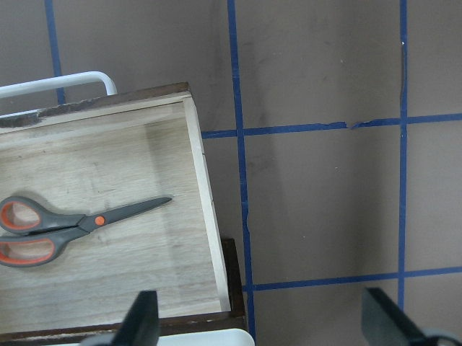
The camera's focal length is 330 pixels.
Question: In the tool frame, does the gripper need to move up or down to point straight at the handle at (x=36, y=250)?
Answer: down

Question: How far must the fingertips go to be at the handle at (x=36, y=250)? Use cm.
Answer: 31.4

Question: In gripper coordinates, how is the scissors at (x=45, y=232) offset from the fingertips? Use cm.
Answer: 21.7 to the left, 2.5 down and 20.4 forward

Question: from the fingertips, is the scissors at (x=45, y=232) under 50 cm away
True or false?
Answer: True

